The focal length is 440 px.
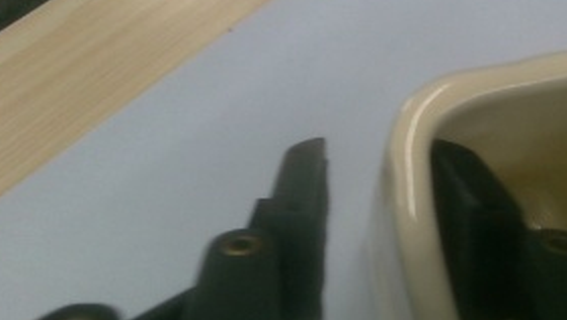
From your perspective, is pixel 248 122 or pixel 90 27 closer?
pixel 248 122

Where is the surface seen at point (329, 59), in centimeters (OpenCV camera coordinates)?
(2.1, -4.6, 20.1)

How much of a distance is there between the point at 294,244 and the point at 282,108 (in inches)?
4.91

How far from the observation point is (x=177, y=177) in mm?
191

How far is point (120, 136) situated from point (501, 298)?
172mm

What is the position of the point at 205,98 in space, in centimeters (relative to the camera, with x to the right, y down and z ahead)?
(-3.5, -2.8, 20.3)

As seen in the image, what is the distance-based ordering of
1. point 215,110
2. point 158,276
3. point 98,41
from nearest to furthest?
point 158,276 < point 215,110 < point 98,41

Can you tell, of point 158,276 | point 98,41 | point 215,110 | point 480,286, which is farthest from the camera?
point 98,41

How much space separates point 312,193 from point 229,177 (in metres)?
0.11

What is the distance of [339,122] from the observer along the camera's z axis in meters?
0.19

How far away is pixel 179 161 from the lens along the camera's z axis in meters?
0.19

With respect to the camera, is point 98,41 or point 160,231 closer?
point 160,231

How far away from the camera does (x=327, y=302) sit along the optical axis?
0.549 feet

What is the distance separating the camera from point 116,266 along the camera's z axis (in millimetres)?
182

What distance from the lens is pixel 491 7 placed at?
20.1 centimetres

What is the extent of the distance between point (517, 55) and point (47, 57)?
24.2 cm

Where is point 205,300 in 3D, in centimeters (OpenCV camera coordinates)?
(-1.1, 1.9, 6.3)

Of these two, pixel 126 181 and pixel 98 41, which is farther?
pixel 98 41

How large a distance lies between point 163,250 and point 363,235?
8.0 centimetres

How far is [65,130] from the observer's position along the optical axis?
0.23 m

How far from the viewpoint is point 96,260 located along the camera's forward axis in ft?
0.60

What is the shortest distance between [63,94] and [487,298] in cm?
23.3

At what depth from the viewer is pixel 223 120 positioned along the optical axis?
19.8cm
